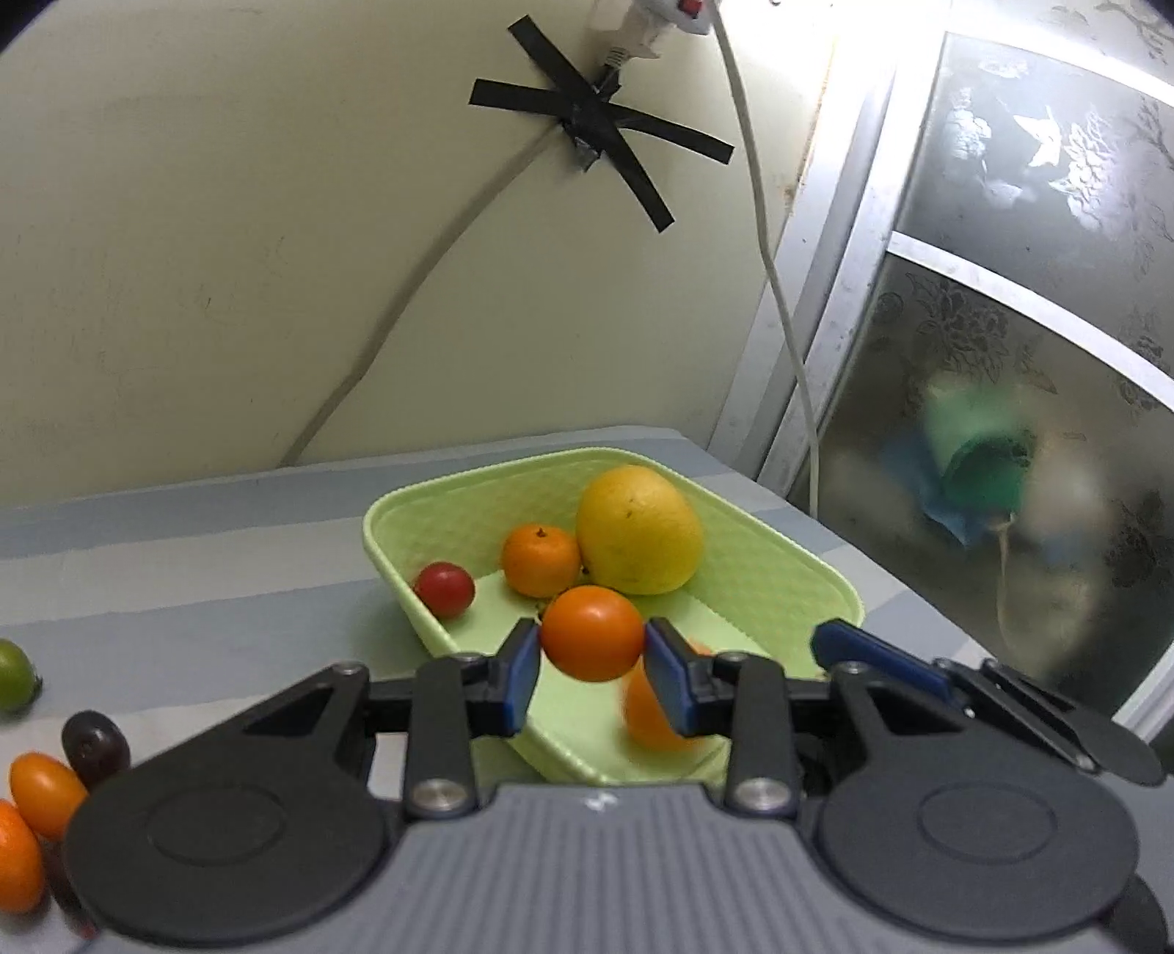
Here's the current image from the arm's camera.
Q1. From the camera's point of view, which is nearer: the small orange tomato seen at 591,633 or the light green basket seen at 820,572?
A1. the small orange tomato

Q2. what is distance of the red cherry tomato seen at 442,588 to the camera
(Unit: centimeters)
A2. ~21.9 centimeters

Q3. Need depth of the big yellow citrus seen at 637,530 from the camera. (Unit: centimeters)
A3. ~23.7 centimeters

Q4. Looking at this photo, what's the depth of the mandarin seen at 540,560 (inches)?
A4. ~9.6 inches

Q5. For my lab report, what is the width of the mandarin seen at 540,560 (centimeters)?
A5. ~3.7 centimeters

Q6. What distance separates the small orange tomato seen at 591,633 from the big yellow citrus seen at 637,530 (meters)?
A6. ~0.096 meters

